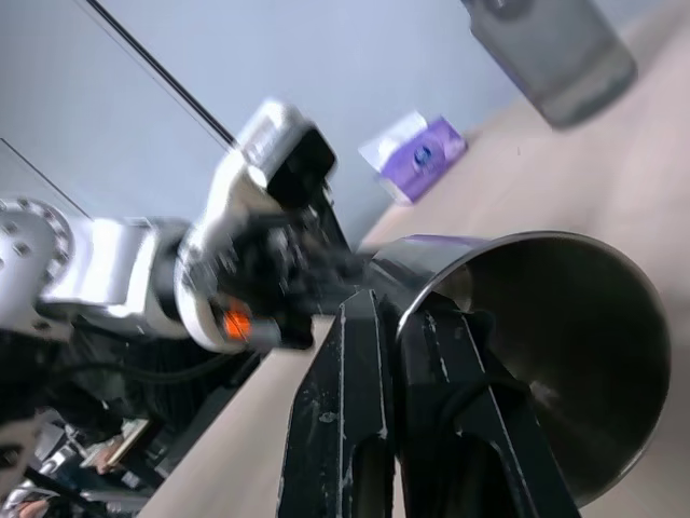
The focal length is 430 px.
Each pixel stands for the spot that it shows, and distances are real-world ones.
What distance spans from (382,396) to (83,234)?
219mm

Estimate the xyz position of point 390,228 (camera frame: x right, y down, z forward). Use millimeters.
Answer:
(73, -44, 609)

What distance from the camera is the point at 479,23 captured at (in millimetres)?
387

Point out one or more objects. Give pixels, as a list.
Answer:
- shiny silver steel cup [561, 346]

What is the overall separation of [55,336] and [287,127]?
6.86 inches

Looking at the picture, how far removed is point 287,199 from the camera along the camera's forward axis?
215 mm

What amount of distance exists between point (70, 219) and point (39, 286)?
39 millimetres

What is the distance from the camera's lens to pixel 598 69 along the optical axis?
36.2cm

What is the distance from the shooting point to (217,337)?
7.98 inches

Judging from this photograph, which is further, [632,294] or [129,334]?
[129,334]

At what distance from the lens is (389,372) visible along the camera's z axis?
0.064 metres

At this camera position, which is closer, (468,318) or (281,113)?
(468,318)

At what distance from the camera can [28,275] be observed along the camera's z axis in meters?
0.213

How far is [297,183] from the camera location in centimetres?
21.6

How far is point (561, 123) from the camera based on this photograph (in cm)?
38.0

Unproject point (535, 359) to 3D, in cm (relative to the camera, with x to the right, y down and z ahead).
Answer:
(5.8, 3.0, 12.5)

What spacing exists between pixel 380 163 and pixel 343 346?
0.590m

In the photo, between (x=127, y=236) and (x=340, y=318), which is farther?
(x=127, y=236)
